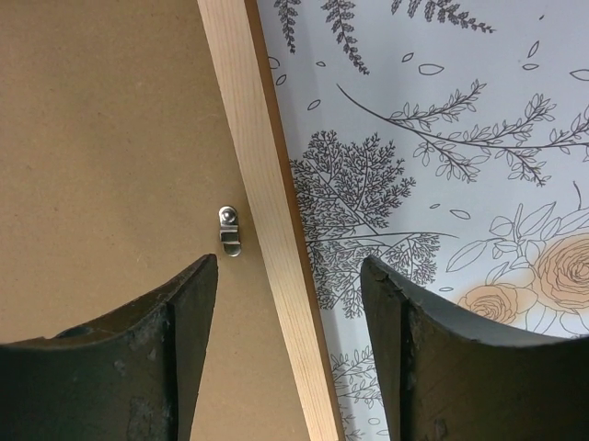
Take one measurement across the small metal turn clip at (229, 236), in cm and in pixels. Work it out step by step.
Real size: about 2.4 cm
Edge pixels: (226, 205), (231, 257)
Size in the image = sqrt((231 - 226)^2 + (257 - 205)^2) = 52 px
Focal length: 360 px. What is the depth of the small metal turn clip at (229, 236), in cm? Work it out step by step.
Depth = focal length * real size / size in the image = 360 * 2.4 / 52 = 16.6 cm
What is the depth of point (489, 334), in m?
0.069
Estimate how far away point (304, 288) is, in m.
0.154
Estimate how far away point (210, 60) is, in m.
0.131
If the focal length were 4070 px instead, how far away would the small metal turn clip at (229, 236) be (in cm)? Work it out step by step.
Depth = focal length * real size / size in the image = 4070 * 2.4 / 52 = 187.8 cm
